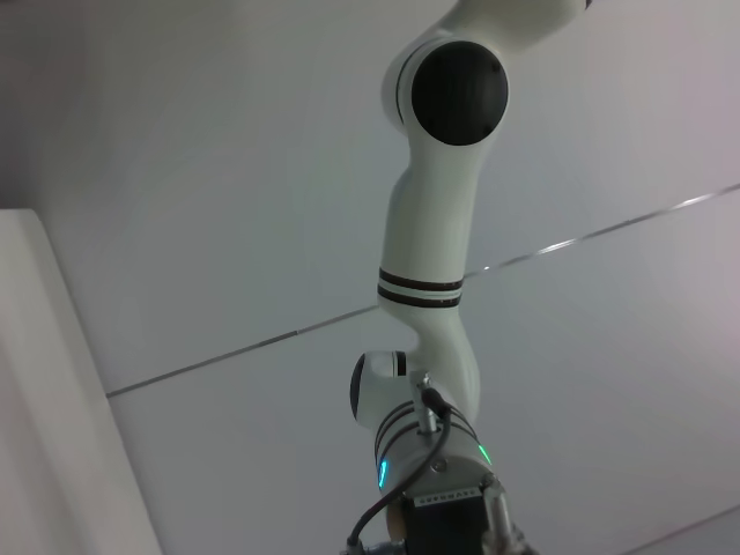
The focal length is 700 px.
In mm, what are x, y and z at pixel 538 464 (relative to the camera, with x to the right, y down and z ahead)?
(196, 227, 862)

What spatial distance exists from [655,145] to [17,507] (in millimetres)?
742

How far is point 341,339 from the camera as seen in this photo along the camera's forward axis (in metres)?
0.794

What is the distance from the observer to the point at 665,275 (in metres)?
0.871

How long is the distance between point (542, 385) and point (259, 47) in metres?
0.505

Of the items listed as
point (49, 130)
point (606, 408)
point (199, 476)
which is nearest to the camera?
point (49, 130)

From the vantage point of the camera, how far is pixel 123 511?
0.671m

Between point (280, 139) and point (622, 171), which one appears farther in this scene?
point (622, 171)

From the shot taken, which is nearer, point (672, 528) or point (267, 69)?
point (267, 69)

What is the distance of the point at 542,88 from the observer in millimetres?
793

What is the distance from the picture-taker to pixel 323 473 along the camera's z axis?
80.4 cm

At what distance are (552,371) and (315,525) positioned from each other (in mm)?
334

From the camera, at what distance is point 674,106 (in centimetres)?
83.1

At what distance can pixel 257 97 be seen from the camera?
727 mm

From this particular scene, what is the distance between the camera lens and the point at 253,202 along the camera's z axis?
746 millimetres

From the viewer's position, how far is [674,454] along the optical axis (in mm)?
904

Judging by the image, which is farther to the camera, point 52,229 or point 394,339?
point 394,339

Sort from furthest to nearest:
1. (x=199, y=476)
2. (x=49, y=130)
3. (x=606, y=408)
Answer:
(x=606, y=408), (x=199, y=476), (x=49, y=130)

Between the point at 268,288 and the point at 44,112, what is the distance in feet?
0.914

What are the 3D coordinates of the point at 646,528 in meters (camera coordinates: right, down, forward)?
(0.344, 0.320, 0.904)

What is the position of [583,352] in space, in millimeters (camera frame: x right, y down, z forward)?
(251, 89, 860)

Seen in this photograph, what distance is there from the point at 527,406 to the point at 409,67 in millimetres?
532

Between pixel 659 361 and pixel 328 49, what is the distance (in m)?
0.551
